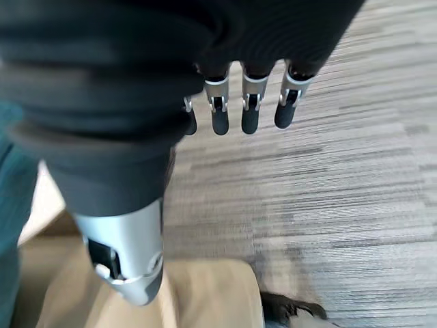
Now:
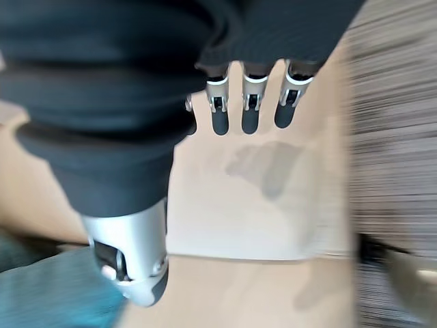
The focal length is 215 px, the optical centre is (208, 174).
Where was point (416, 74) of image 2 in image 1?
[314, 180]
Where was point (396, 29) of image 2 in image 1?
[296, 135]
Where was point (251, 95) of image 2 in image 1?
on the gripper
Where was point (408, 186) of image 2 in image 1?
[315, 297]
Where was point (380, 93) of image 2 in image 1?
[286, 196]
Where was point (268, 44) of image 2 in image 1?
on the gripper
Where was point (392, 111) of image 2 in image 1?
[296, 215]
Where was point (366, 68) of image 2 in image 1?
[273, 169]
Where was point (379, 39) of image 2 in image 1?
[283, 142]
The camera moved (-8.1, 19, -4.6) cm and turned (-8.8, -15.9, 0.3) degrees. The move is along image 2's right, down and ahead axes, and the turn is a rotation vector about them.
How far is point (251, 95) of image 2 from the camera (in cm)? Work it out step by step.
Same point in image 1: it moves with the camera, so can't triangulate
Depth by eye: about 14.6 cm
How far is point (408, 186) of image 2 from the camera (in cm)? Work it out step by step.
Same point in image 1: (315, 297)
Lens distortion: small
Without the rotation = (315, 297) rotated by (8.8, 15.9, -0.3) degrees = (391, 275)
Disparity in y = 275 - 186 = 89 px
Pixels from centre = 275 - 174 = 101 px
Depth = (focal length * move down - pixels from centre * move ahead) / disparity = (215 * 19 - 101 * (-4.6)) / 89 = (4085 - (-464.6)) / 89 = 4549.6 / 89 = 51.1 cm
